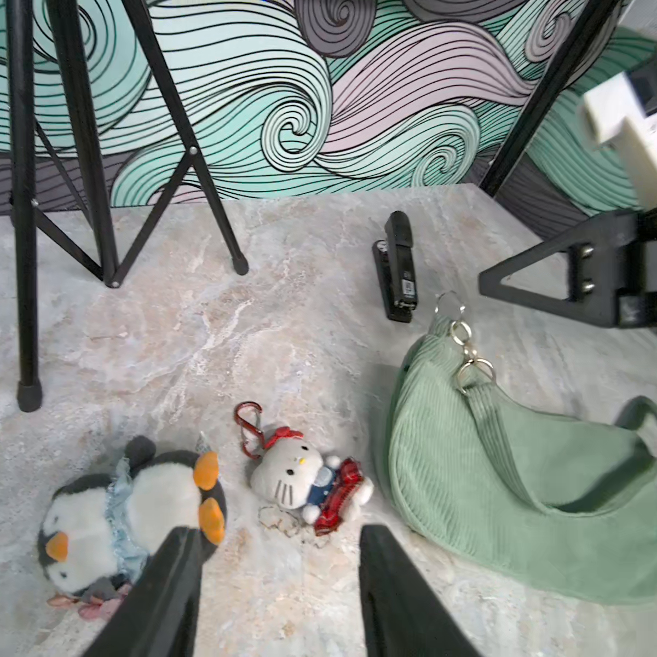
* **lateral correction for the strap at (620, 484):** right
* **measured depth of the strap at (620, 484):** 33.0 cm
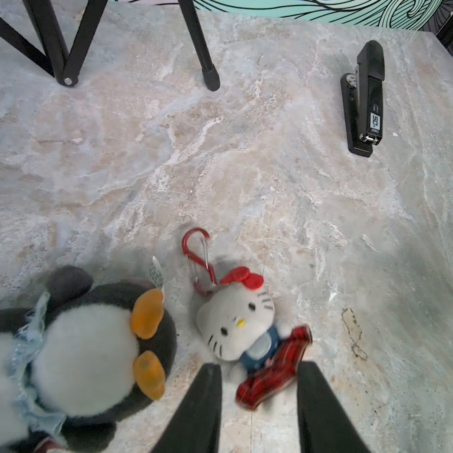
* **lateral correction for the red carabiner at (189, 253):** left
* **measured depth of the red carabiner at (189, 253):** 22.6 cm
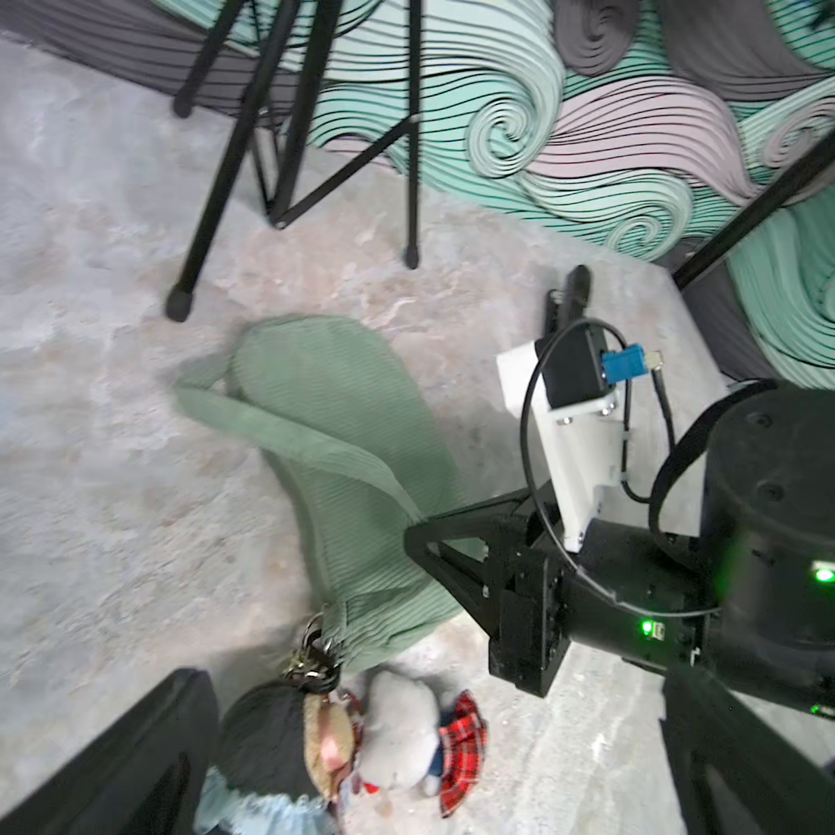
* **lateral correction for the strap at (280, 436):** left
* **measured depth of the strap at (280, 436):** 35.1 cm
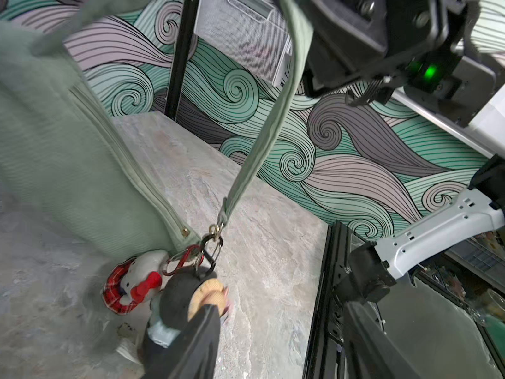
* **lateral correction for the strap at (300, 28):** right
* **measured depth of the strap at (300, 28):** 11.0 cm
